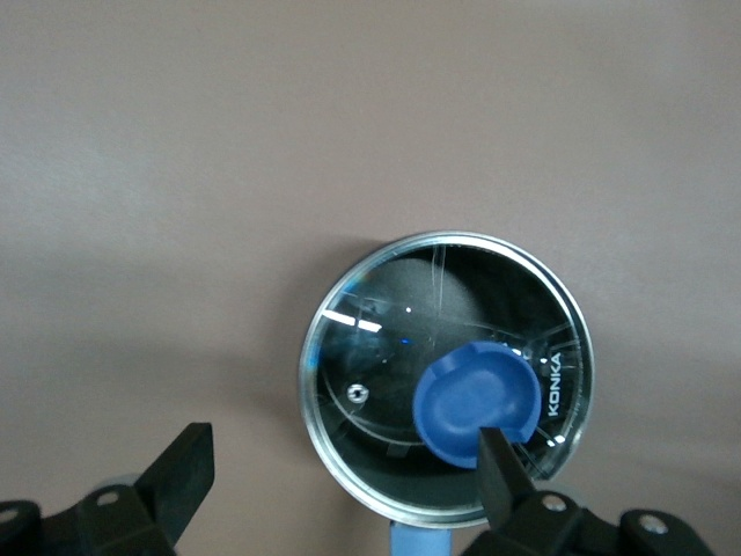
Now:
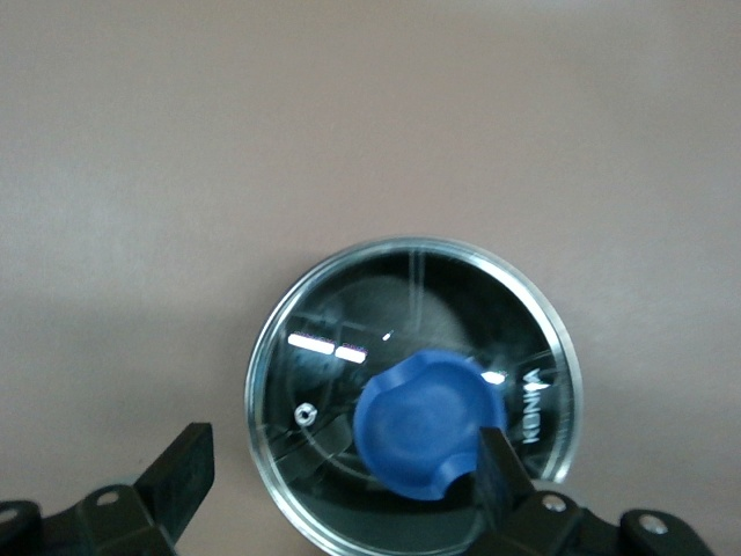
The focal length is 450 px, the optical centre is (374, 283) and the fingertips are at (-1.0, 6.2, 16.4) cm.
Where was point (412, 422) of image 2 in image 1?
[462, 402]
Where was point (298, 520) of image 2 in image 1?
[348, 484]
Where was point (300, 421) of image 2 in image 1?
[353, 399]
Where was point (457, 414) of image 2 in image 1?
[500, 394]
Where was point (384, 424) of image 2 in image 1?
[439, 405]
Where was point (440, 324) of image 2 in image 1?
[459, 302]
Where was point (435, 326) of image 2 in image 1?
[455, 303]
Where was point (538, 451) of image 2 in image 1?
[559, 421]
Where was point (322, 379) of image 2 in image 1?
[374, 362]
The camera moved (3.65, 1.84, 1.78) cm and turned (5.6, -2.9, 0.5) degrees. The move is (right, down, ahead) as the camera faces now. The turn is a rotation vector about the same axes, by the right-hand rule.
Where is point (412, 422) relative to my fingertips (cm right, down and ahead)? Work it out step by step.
In image 1: (462, 402)
Lens distortion: small
Corrected for the turn = (462, 402) rotated by (-5.6, 2.9, -0.5) degrees = (490, 451)
Shift in x = 490 - 412 = 78 px
Pixels from centre = 490 - 374 = 116 px
Depth = (focal length · move right - pixels from centre · move ahead) / shift = (450 · 3.65 - 116 · 1.78) / 78 = (1642.5 - 206.48) / 78 = 1436.02 / 78 = 18.4 cm
Right of the camera = (x - centre x) · depth / focal length = (412 - 374) · 18.4 / 450 = 1.6 cm
Down from the camera = (y - centre y) · depth / focal length = (422 - 283) · 18.4 / 450 = 5.7 cm
Offset = (right, down, depth) - fingertips = (1.6, 5.7, 18.4) - (-1.0, 6.2, 16.4) = (2.6, -0.5, 2.0) cm
Between the fingers? no
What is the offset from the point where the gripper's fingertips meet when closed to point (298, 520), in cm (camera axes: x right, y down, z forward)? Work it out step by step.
In image 1: (348, 484)
Lens distortion: small
Corrected for the turn = (348, 484) rotated by (-5.6, 2.9, -0.5) degrees = (372, 539)
Shift in x = 372 - 298 = 74 px
Pixels from centre = 372 - 374 = -2 px
Depth = (focal length · move right - pixels from centre · move ahead) / shift = (450 · 3.65 - (-2) · 1.78) / 74 = (1642.5 - (-3.56)) / 74 = 1646.06 / 74 = 22.2 cm
Right of the camera = (x - centre x) · depth / focal length = (298 - 374) · 22.2 / 450 = -3.7 cm
Down from the camera = (y - centre y) · depth / focal length = (520 - 283) · 22.2 / 450 = 11.7 cm
Offset = (right, down, depth) - fingertips = (-3.7, 11.7, 22.2) - (-1.0, 6.2, 16.4) = (-2.7, 5.5, 5.8) cm
Between the fingers? no
